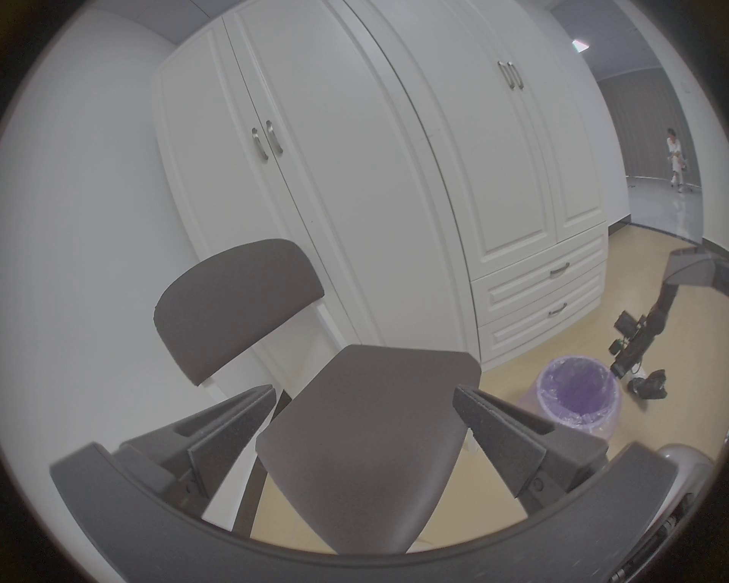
depth reading for the spot at (286, 251) (centimeters) ... 49.0
the spot at (516, 135) camera depth (centimeters) ... 40.3
distance from camera to the spot at (289, 225) (centimeters) ... 51.4
how much farther the spot at (453, 346) is than the spot at (417, 383) (centimeters) ... 32.4
the spot at (530, 270) z distance from camera (centimeters) ... 55.8
line length the spot at (286, 251) to the spot at (289, 225) (centimeters) ... 8.3
the spot at (515, 380) depth estimate (centimeters) ... 62.0
